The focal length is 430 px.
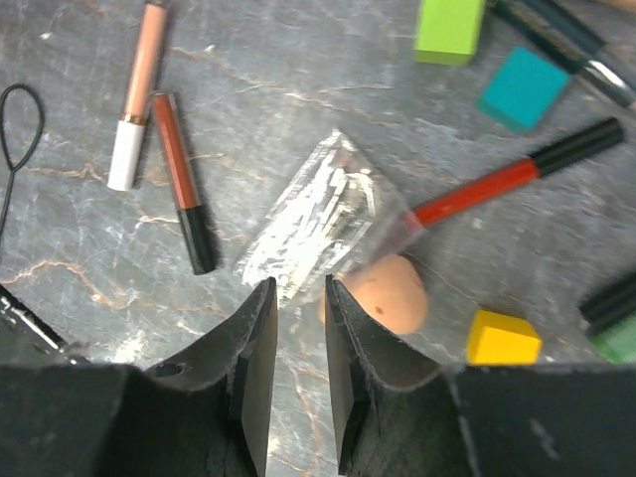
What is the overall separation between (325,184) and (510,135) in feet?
0.303

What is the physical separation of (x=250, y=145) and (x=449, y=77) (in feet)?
0.352

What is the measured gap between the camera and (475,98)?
0.209 metres

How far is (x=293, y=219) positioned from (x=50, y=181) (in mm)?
162

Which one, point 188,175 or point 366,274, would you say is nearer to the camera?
point 366,274

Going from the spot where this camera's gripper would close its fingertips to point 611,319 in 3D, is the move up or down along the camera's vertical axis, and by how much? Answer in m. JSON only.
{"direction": "down", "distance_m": 0.021}

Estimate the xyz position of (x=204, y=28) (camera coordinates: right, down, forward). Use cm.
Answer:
(-6.2, -11.3, 22.9)

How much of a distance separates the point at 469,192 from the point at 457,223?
0.065 feet

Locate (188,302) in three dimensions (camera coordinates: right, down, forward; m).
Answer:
(-0.079, 0.039, 0.260)

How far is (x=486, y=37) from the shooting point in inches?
8.01

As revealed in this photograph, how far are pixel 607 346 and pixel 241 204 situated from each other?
196 mm

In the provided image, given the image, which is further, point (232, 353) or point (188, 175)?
point (188, 175)

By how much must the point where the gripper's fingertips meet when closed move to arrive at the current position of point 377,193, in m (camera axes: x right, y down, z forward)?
(0.035, -0.039, 0.062)

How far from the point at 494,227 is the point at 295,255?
10.3 cm

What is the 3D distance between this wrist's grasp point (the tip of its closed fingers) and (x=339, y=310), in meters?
0.040

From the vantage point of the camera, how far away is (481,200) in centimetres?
20.8

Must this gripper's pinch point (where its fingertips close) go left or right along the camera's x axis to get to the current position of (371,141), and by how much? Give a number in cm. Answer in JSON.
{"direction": "right", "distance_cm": 3.3}

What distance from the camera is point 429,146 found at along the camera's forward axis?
0.217 m

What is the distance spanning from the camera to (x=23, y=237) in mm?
277

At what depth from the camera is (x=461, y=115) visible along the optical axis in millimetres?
212

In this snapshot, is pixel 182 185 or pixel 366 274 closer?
pixel 366 274

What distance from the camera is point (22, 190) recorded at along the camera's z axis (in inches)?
10.67

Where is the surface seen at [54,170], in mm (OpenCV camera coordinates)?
(-166, -43, 263)

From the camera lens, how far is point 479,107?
205 mm

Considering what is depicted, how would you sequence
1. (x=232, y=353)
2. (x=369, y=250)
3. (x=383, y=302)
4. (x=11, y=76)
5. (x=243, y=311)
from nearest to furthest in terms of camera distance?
(x=232, y=353) → (x=243, y=311) → (x=383, y=302) → (x=369, y=250) → (x=11, y=76)

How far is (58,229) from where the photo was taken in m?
0.270

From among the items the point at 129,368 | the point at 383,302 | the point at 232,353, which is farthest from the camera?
the point at 383,302
